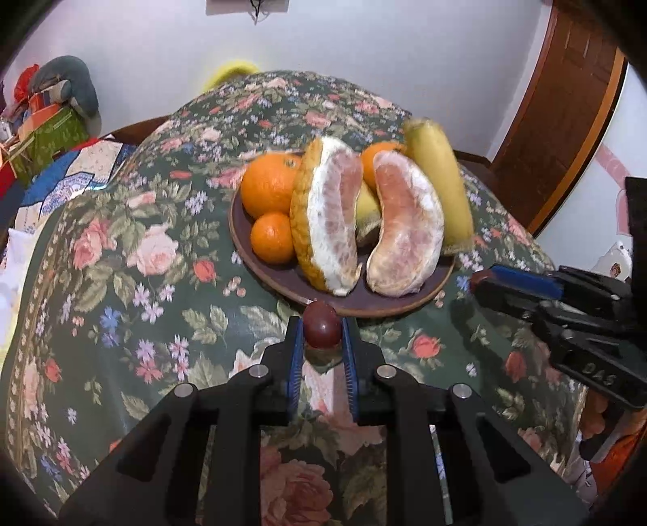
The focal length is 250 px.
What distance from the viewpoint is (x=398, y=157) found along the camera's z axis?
162 mm

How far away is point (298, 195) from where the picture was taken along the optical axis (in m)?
0.149

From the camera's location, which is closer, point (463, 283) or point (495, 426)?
point (495, 426)

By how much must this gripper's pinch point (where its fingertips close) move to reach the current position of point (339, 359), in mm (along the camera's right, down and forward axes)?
(9, 23, 8)

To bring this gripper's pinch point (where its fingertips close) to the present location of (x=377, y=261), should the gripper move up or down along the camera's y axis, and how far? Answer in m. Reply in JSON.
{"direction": "up", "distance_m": 0.035}

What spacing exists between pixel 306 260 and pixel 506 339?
17.5cm

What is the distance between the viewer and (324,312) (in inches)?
4.70

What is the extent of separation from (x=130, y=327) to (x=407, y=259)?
0.185 m

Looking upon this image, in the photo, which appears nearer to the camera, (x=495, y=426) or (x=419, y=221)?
(x=495, y=426)

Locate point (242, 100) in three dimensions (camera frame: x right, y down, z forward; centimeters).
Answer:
(-16.3, -32.1, 40.3)

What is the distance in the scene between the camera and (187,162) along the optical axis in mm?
268

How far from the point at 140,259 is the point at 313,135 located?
0.289 meters

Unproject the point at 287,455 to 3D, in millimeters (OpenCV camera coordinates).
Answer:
(-18, 97, 95)

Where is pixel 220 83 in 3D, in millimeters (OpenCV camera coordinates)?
(-549, -938, 991)

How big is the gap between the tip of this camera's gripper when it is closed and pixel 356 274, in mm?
51

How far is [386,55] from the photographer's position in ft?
3.444

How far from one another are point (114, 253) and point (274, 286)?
0.434ft

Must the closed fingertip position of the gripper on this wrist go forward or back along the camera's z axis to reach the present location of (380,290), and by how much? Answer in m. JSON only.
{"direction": "forward", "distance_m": 0.032}

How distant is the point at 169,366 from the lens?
112 mm

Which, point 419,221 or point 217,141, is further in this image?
point 217,141

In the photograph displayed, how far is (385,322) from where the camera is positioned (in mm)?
159

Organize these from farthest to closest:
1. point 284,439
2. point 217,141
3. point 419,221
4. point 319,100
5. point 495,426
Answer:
point 319,100 > point 217,141 > point 419,221 > point 284,439 > point 495,426

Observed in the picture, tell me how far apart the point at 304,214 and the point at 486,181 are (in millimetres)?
2164

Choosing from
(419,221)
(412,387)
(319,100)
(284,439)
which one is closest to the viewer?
(412,387)

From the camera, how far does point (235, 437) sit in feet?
0.161

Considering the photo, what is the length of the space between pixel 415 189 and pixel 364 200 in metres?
0.041

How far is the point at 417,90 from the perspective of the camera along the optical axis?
127.1 cm
